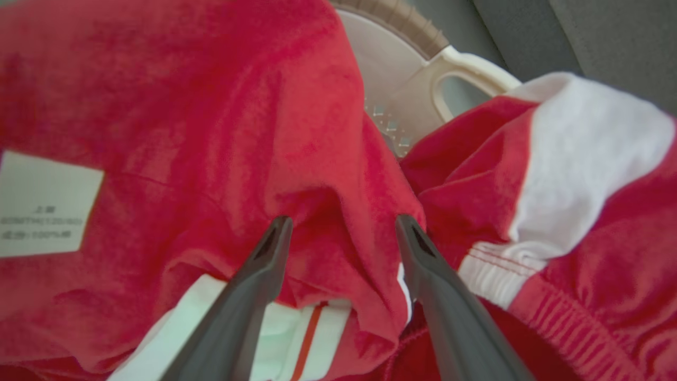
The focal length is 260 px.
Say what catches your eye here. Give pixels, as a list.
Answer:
- small white label (44, 203)

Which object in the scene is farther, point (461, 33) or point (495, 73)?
point (461, 33)

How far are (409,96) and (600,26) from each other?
0.217 metres

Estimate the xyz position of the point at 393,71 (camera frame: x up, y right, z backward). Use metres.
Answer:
(0.067, 0.028, -0.132)

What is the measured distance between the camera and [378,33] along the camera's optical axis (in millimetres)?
121

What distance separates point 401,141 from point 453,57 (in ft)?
0.195

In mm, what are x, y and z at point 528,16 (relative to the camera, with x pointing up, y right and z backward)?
(181, 185, -241)

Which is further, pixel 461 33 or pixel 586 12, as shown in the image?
pixel 461 33

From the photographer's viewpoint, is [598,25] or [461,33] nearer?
[598,25]

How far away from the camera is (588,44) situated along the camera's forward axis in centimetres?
21.6

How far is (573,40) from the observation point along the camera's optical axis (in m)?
0.224

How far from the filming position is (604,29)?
0.203 meters

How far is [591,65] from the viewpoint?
0.729ft

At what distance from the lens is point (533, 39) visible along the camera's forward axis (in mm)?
250

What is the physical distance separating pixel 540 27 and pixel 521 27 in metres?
0.019

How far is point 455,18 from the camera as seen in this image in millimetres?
314

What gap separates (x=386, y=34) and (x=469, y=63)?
0.041 meters

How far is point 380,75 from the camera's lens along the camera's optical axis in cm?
13.7
